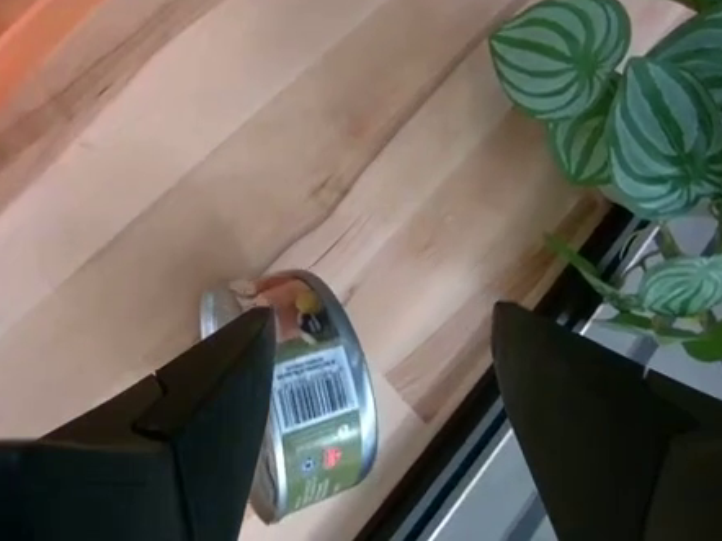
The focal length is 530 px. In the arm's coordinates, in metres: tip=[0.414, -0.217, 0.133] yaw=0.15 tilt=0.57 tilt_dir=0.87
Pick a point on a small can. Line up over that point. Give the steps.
Small can: pixel (301, 406)
Spot straight below the gripper: (285, 305)
Error right in the image ~ 0.001 m
Error up in the image ~ -0.028 m
Image right, in the arm's axes = (cos(yaw), sin(yaw)) = (cos(0.15), sin(0.15)) = (0.989, 0.149)
Image up, in the arm's axes = (-sin(yaw), cos(yaw)) = (-0.149, 0.989)
Move = error right * image right + error up * image up = 0.001 * (0.989, 0.149) + (-0.028) * (-0.149, 0.989) = (0.005, -0.028) m
Target = tip + move = (0.414, -0.217) + (0.005, -0.028) = (0.419, -0.245) m
Distance to move = sqrt(0.005**2 + (-0.028)**2) = 0.028 m
Lined up already (within 0.02 m)? 0.028 >= 0.02, so no
